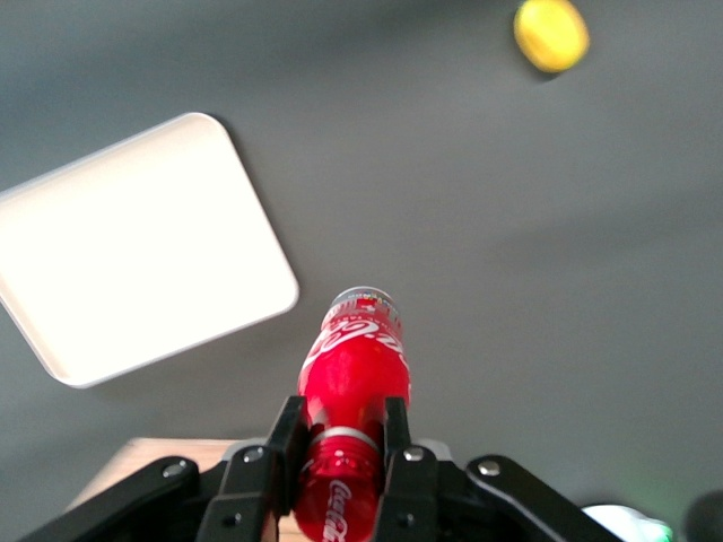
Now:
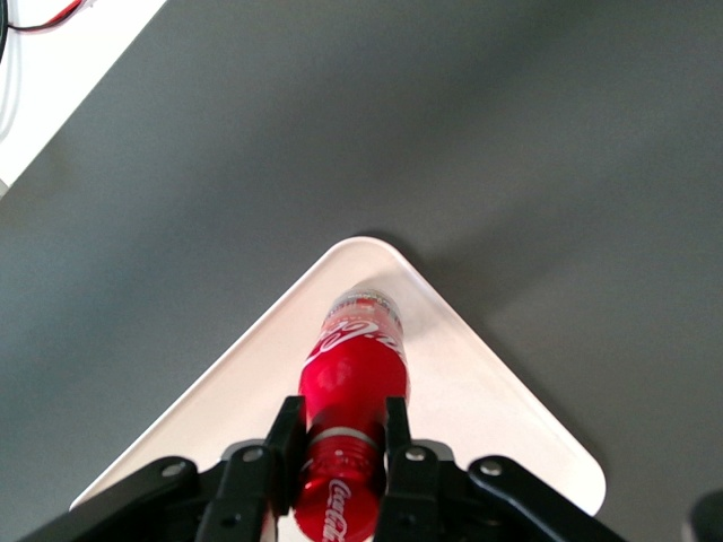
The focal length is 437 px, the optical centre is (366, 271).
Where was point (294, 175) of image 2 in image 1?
[184, 70]
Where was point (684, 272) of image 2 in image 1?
[376, 206]
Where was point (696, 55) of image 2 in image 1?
[414, 95]
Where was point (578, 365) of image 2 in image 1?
[310, 237]
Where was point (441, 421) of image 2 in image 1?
[227, 243]
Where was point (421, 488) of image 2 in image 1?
on the gripper
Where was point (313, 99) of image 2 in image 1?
[208, 30]
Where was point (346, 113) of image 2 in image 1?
[225, 46]
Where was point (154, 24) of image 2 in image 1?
out of view
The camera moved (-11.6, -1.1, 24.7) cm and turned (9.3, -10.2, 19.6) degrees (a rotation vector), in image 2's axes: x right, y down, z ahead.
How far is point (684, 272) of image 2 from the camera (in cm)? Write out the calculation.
In image 1: (376, 206)
Lens distortion: small
Without the rotation = (376, 206) rotated by (-9.3, 10.2, -19.6) degrees = (442, 263)
Parallax in x = 442 - 684 = -242 px
Pixels from centre = 442 - 366 = 76 px
Depth = (focal length * move right - pixels from centre * move ahead) / parallax = (437 * (-11.6) - 76 * 24.7) / (-242) = (-5069.2 - 1877.2) / (-242) = -6946.4 / (-242) = 28.7 cm
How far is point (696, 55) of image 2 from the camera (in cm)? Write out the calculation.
In image 1: (414, 95)
Lens distortion: small
Without the rotation = (414, 95) rotated by (-9.3, 10.2, -19.6) degrees = (440, 150)
Parallax in x = 440 - 696 = -256 px
Pixels from centre = 440 - 366 = 74 px
Depth = (focal length * move right - pixels from centre * move ahead) / parallax = (437 * (-11.6) - 74 * 24.7) / (-256) = (-5069.2 - 1827.8) / (-256) = -6897 / (-256) = 26.9 cm
